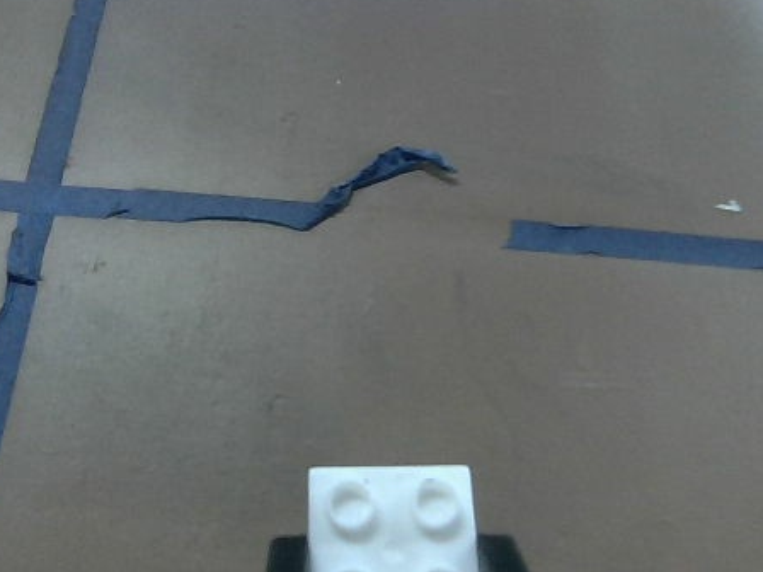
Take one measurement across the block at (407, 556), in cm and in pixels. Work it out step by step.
Actual span ≈ 3.0 cm
Endpoints: (310, 556), (476, 556)
Span in the image = 476 − 310 = 166 px
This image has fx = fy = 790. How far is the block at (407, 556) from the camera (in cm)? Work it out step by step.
Depth = focal length × actual span ÷ span in the image = 790 × 3.0 ÷ 166 = 14.3 cm
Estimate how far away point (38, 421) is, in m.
0.20
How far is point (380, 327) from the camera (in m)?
0.22
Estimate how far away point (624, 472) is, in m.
0.20
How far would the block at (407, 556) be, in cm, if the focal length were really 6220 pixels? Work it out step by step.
Depth = focal length × actual span ÷ span in the image = 6220 × 3.0 ÷ 166 = 112.4 cm
